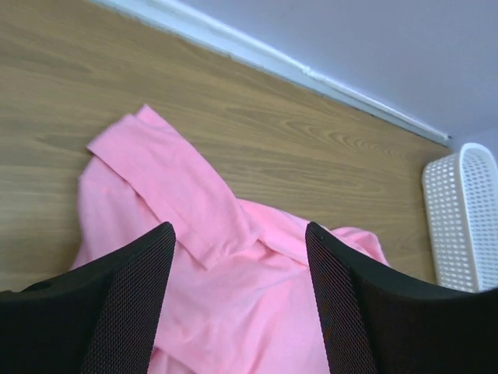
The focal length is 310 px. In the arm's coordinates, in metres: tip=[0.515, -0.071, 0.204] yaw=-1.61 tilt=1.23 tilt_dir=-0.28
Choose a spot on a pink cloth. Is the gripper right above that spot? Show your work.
Pink cloth: at (239, 315)
Going straight down, the gripper lands at: (144, 248)
Offset right in the picture ≈ 0.113 m
Offset up in the picture ≈ -0.068 m
Picture right, in the arm's axes = (cos(yaw), sin(yaw)) = (cos(-1.61), sin(-1.61)) = (-0.039, -0.999)
Picture up, in the arm's axes = (-sin(yaw), cos(yaw)) = (0.999, -0.039)
Move = offset right · picture right + offset up · picture up = 0.113 · (-0.039, -0.999) + (-0.068) · (0.999, -0.039) = (-0.072, -0.110) m
Goal = tip + move = (0.515, -0.071) + (-0.072, -0.110) = (0.443, -0.181) m
Distance to move = √((-0.072)² + (-0.110)²) = 0.131 m
Lined up (within 0.02 m)? 0.131 ≥ 0.02, so no
